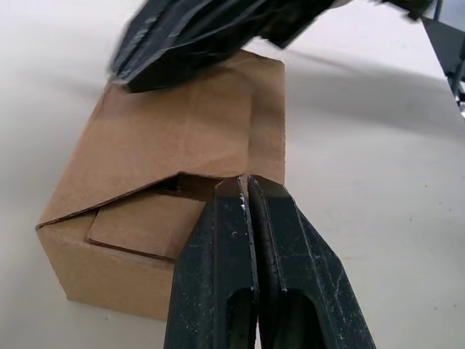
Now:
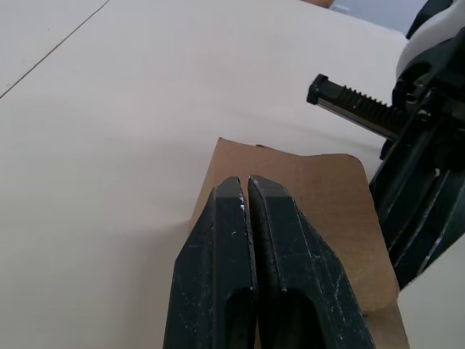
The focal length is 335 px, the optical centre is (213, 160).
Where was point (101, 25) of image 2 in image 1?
out of view
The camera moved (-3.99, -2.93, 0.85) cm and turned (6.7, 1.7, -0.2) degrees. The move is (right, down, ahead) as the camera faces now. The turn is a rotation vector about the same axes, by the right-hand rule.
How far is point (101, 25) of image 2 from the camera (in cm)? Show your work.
Match in image 1: out of view, so can't triangulate
Depth by eye ≈ 35.0 cm
